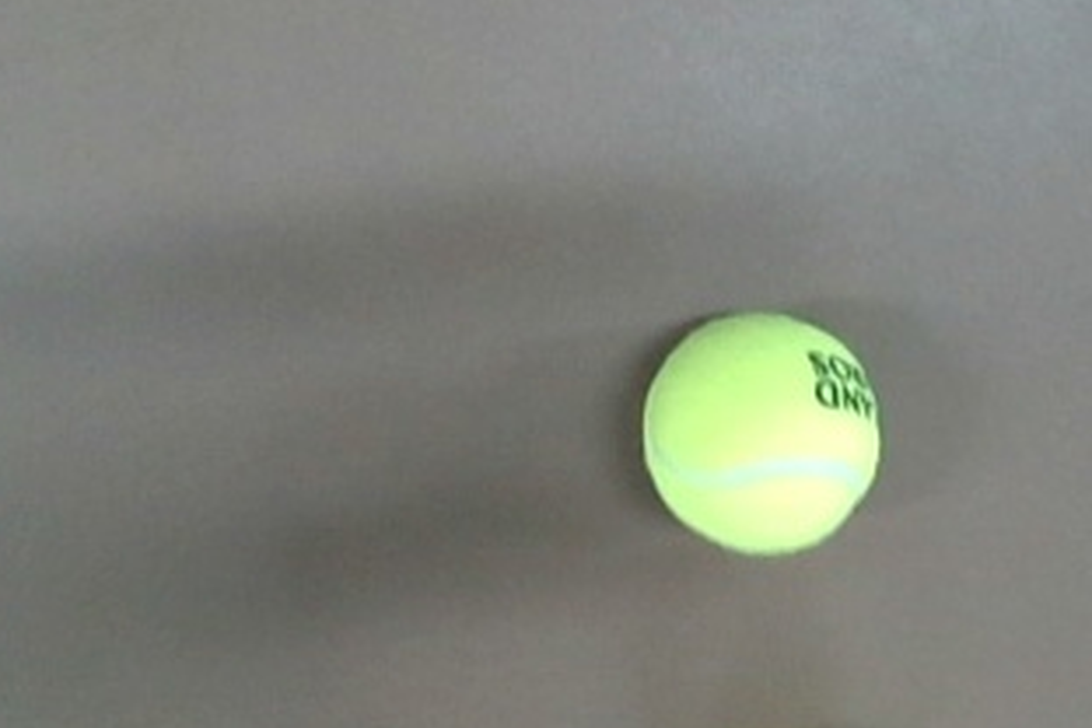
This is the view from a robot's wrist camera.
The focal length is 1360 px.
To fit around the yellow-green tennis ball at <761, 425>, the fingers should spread 7 cm.
